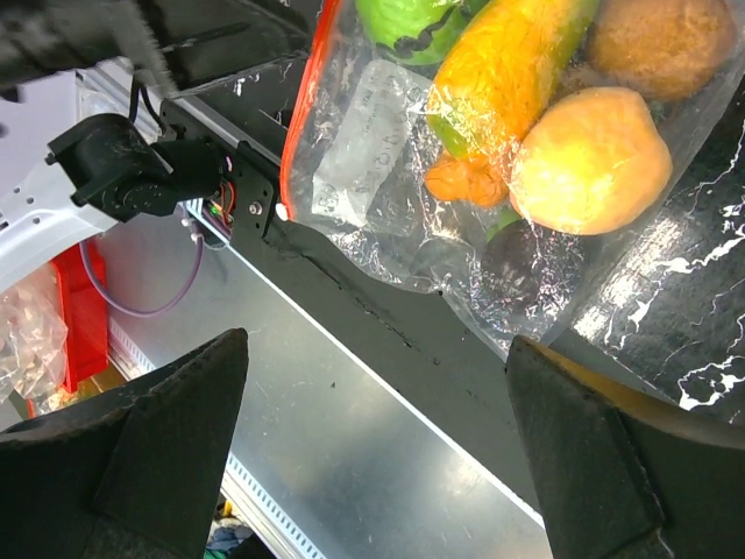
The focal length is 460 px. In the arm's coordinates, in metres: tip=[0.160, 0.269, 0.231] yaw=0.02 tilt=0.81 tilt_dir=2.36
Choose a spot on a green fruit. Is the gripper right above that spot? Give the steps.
Green fruit: pixel (417, 32)
Spot straight below the gripper: (535, 246)
Error right in the picture ≈ -0.074 m
Error up in the picture ≈ 0.120 m
Picture right, in the arm's axes = (cos(yaw), sin(yaw)) = (cos(0.02), sin(0.02)) = (1.000, 0.020)
Picture up, in the arm's axes = (-sin(yaw), cos(yaw)) = (-0.020, 1.000)
Move = error right × picture right + error up × picture up = -0.074 × (1.000, 0.020) + 0.120 × (-0.020, 1.000) = (-0.076, 0.119) m
Target = tip + move = (0.160, 0.269) + (-0.076, 0.119) = (0.084, 0.388) m
Length of the move = √((-0.076)² + 0.119²) = 0.141 m
Lined up (within 0.02 m)? 0.141 ≥ 0.02, so no
